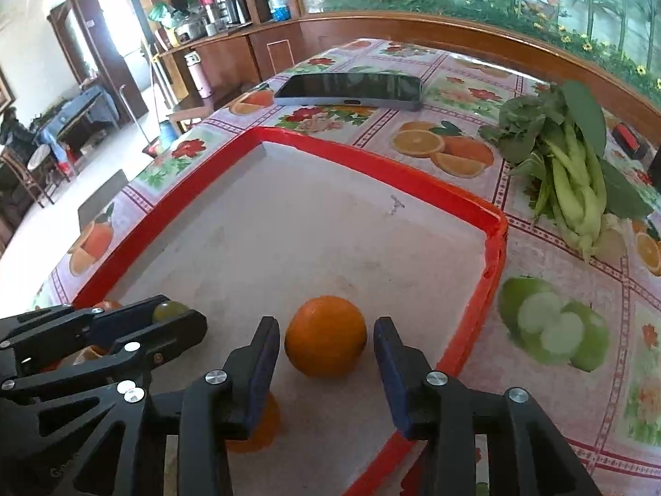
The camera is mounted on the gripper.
Dragging both straight at the camera, does the orange located at <326, 331> reach it after the phone located at <393, 91>?
(a) yes
(b) no
b

If the gripper ignored the item closer to the image's bottom edge, which of the orange located at <326, 331> or the phone located at <393, 91> would it pick?
(a) the phone
(b) the orange
a

